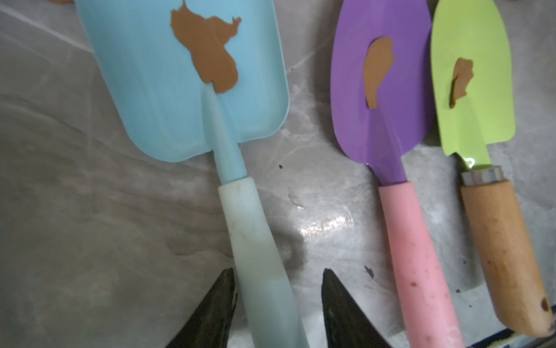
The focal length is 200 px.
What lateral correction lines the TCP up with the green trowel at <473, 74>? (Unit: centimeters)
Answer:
Right 12.4 centimeters.
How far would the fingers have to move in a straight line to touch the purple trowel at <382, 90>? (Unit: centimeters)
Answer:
About 11.3 centimeters.
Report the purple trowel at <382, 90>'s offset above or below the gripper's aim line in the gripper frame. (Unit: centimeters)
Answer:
Up 7.7 centimeters.
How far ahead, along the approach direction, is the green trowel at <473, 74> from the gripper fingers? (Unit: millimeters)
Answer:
About 73 millimeters.
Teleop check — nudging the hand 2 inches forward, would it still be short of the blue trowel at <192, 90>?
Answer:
No.
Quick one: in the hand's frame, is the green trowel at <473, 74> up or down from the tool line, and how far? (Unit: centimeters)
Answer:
Up 8.4 centimeters.
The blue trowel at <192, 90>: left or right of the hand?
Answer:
Left.
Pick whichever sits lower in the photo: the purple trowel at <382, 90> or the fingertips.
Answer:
The fingertips.
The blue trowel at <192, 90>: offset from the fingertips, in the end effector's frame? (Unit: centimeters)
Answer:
Left 4.0 centimeters; up 7.9 centimeters; forward 3.6 centimeters.
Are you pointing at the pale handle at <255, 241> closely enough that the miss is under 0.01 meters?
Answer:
No.
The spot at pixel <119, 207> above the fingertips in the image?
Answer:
Yes.
